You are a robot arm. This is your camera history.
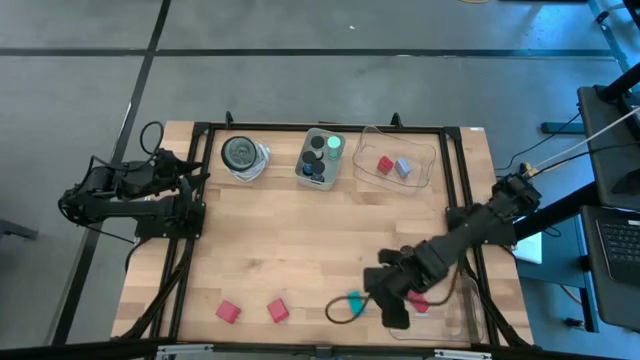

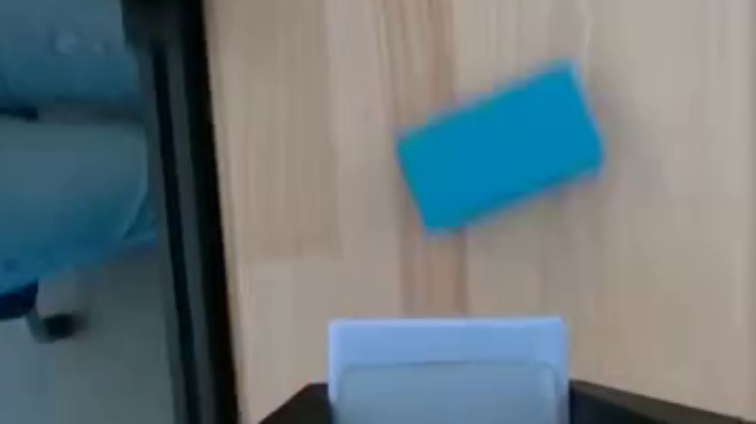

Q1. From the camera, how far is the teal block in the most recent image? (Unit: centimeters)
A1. I'd say 22.1 cm.

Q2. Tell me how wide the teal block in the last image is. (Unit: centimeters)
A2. My estimate is 3.6 cm.

